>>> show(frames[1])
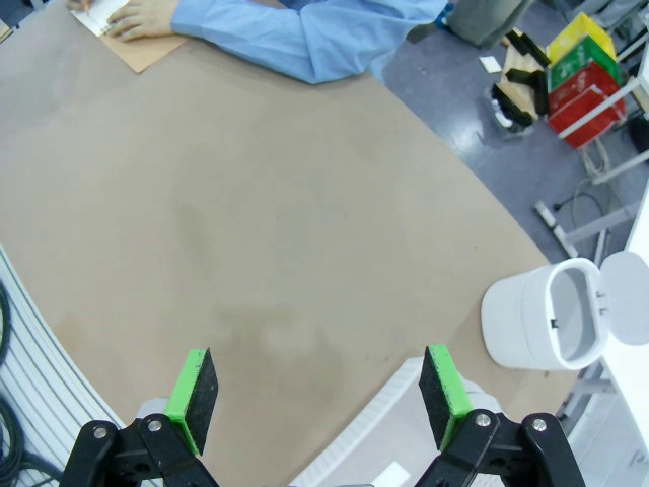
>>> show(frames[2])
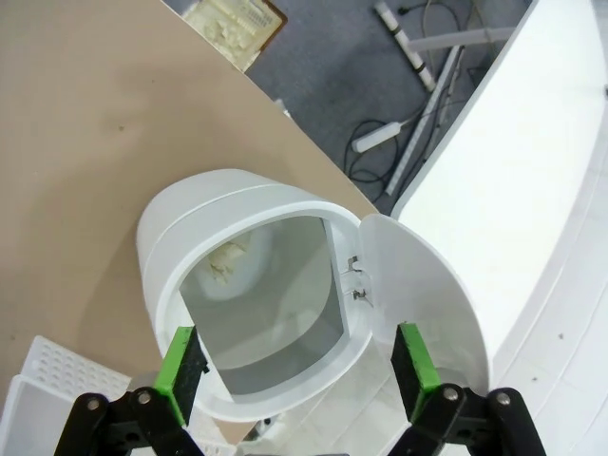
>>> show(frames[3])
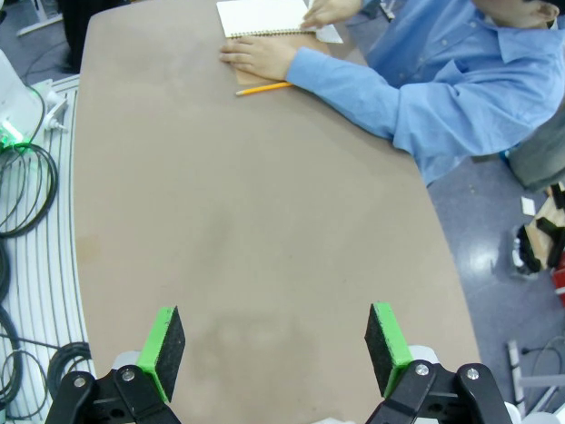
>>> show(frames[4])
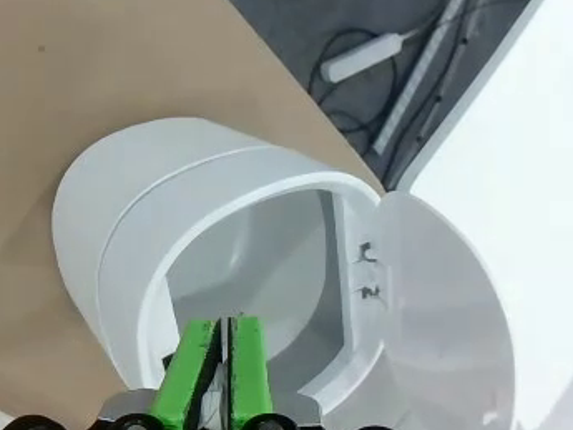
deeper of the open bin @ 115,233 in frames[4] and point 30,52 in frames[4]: point 30,52 in frames[4]
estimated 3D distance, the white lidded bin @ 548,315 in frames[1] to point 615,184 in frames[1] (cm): 234.7
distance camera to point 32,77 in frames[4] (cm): 29.2
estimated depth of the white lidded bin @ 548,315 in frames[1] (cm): 35.6
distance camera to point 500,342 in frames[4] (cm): 19.8
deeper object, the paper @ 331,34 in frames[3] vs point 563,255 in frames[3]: point 563,255 in frames[3]
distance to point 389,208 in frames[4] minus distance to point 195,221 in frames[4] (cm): 3.5
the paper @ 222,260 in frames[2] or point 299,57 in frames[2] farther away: point 299,57 in frames[2]
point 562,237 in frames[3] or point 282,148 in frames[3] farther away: point 562,237 in frames[3]
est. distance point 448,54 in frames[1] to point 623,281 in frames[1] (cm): 186.8
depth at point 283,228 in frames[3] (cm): 49.3
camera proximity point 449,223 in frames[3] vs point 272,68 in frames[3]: point 272,68 in frames[3]
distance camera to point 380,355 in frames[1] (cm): 44.8
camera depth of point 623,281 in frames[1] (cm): 34.2
